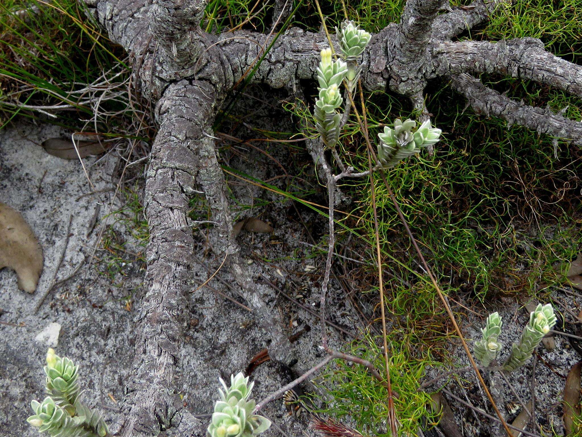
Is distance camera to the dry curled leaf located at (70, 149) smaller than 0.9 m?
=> yes
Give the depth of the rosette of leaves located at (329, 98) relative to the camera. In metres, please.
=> roughly 0.266 m
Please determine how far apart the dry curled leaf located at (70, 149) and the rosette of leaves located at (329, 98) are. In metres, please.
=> roughly 0.371 m
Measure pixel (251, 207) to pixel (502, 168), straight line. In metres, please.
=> roughly 0.239 m
